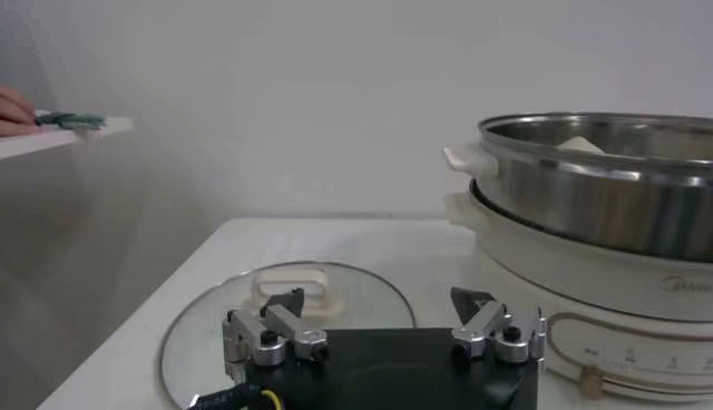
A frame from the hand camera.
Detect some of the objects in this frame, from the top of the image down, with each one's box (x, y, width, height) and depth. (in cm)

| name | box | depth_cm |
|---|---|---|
| stainless steel steamer pot | [445, 113, 268, 149] | 26.0 |
| green cloth | [36, 113, 70, 17] | 52.2 |
| white food piece | [557, 136, 48, 18] | 43.2 |
| white electric cooker | [446, 193, 267, 209] | 29.2 |
| glass pot lid | [159, 262, 257, 147] | 43.2 |

